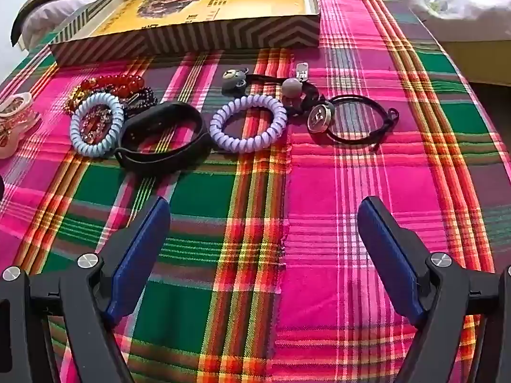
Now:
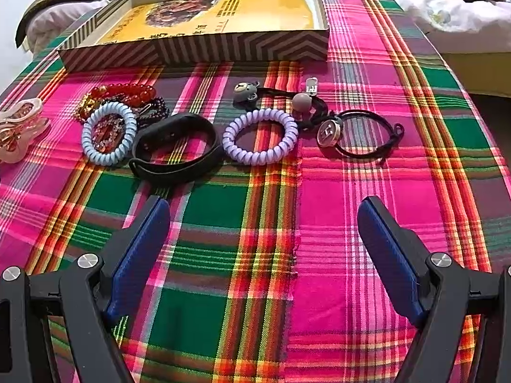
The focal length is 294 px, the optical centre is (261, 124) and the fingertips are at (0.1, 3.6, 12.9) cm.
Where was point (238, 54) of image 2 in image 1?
[228, 42]
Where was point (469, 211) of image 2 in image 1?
[468, 198]
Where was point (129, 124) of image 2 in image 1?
[116, 114]
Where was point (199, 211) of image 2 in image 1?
[185, 200]
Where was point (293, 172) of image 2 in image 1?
[282, 159]
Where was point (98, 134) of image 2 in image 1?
[86, 125]
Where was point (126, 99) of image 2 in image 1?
[114, 89]
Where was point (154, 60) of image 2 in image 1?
[144, 51]
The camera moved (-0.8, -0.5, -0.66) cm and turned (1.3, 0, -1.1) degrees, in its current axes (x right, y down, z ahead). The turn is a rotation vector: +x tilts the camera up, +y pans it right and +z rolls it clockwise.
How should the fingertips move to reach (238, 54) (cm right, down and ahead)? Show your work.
Match in image 1: (228, 42)
Lens distortion: small
Corrected for the turn = (228, 42) rotated by (-1.3, 0, 1.1) degrees = (230, 49)
Parallax in x = 230 - 238 = -8 px, too small to triangulate
Depth by eye ≈ 28.8 cm
Right of the camera ≈ -2.3 cm
Down from the camera ≈ -7.0 cm
Offset = (right, down, depth) - fingertips = (-2.3, -7.0, 28.8) - (0.1, 3.6, 12.9) = (-2.4, -10.6, 15.9) cm
Between the fingers? no
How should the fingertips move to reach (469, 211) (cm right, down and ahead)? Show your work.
Match in image 1: (468, 198)
Lens distortion: too large to triangulate
Depth by eye ≈ 15.2 cm
Right of the camera ≈ 13.8 cm
Down from the camera ≈ 5.8 cm
Offset = (right, down, depth) - fingertips = (13.8, 5.8, 15.2) - (0.1, 3.6, 12.9) = (13.7, 2.2, 2.3) cm
Between the fingers? no
